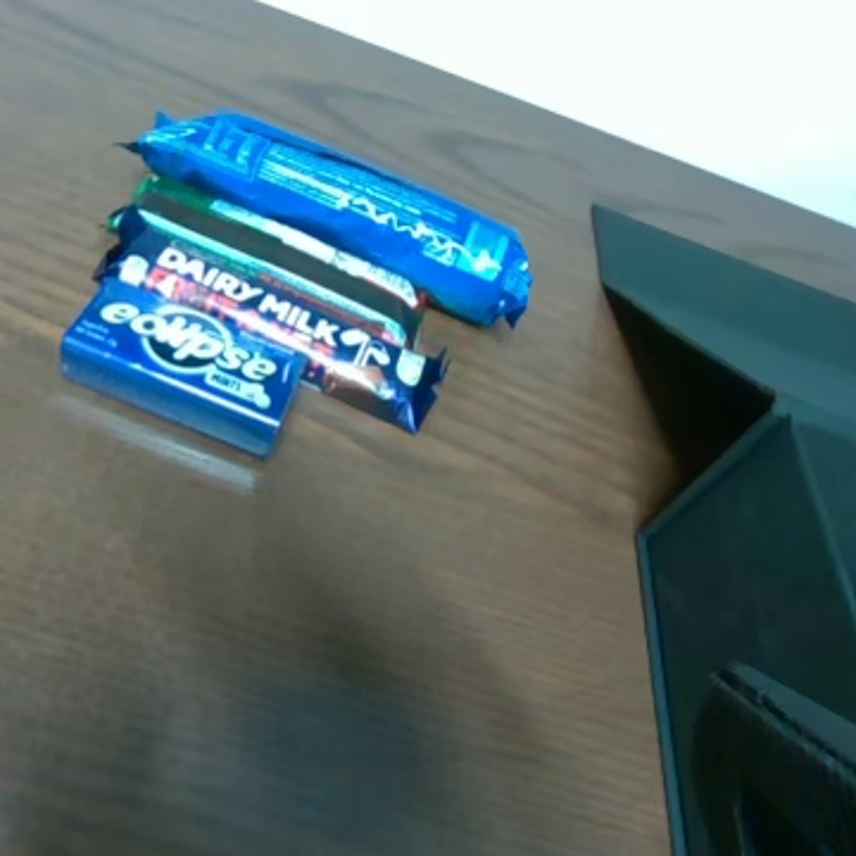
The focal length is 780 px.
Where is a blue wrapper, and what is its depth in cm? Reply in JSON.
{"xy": [162, 355], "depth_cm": 26.2}
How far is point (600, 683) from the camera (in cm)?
25.7
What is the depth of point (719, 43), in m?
0.509
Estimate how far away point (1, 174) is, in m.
0.326
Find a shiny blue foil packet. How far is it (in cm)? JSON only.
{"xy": [262, 167], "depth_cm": 32.2}
